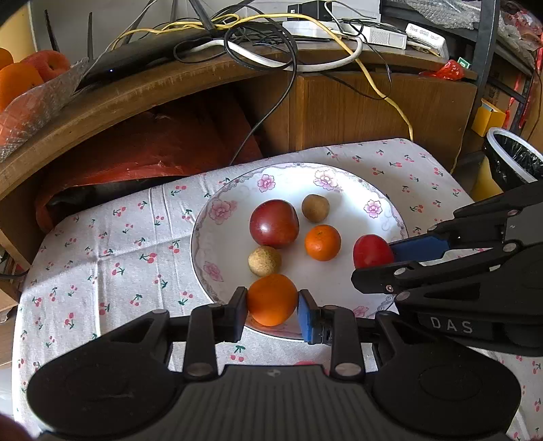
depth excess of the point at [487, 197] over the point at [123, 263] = 8.1 in.
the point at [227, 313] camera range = 4.4 in.
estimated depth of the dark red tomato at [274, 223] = 7.9 in.
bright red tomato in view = True.
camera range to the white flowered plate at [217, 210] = 9.1 in.
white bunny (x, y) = Not in frame.
